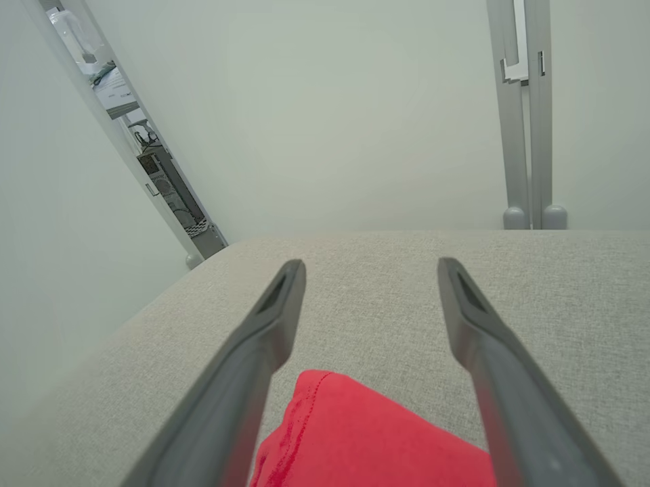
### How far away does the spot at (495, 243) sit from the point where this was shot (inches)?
13 inches.

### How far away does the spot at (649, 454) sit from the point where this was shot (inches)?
6 inches.

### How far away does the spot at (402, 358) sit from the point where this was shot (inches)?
10 inches.

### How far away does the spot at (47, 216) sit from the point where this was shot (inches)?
29 inches.

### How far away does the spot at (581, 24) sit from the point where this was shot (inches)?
16 inches.

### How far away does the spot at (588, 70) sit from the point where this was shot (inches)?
17 inches.

